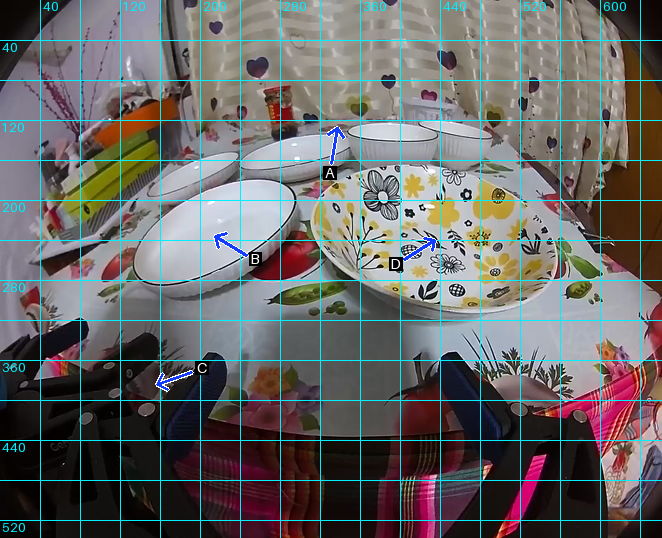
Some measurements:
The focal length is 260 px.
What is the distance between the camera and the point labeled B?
about 24.6 cm
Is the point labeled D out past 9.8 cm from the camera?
yes
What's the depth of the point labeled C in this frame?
about 13.4 cm
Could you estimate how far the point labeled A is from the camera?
about 56.3 cm
